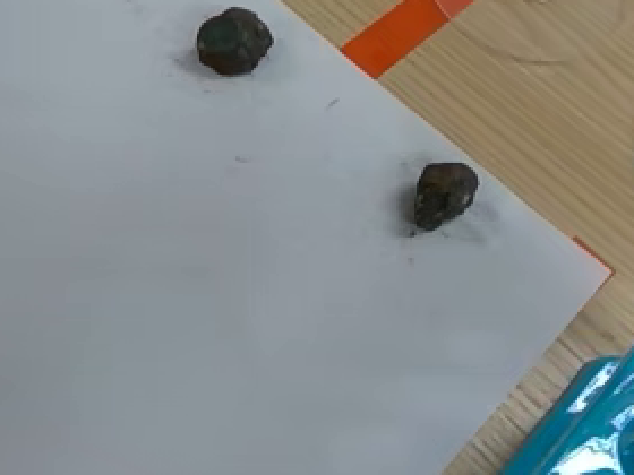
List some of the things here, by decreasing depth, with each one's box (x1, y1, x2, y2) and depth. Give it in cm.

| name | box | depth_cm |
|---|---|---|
| dark rock | [197, 7, 274, 77] | 32.4 |
| dark rock | [414, 163, 480, 231] | 29.8 |

